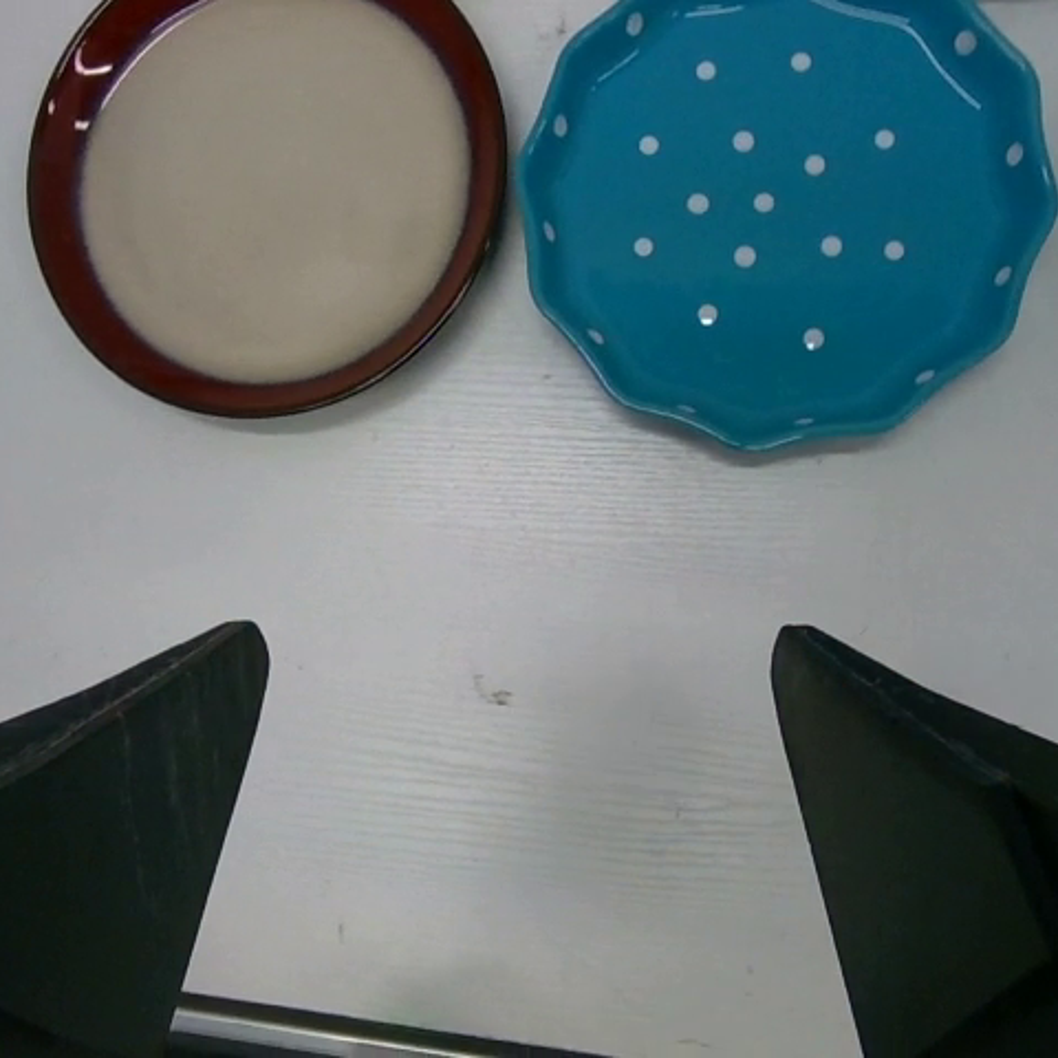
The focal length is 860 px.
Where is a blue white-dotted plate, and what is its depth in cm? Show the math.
Position in the image: (792, 203)
Edges: (527, 224), (1050, 224)
Size in the image = 1050 − 527 = 523 px
Actual size ≈ 18.9 cm
Distance = focal length × actual size ÷ size in the image = 860 × 18.9 ÷ 523 = 31.1 cm
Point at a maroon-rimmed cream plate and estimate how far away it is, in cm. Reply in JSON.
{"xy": [115, 34], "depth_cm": 35.5}
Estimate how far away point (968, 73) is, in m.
0.319
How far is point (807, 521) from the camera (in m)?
0.333
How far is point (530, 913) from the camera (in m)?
0.343
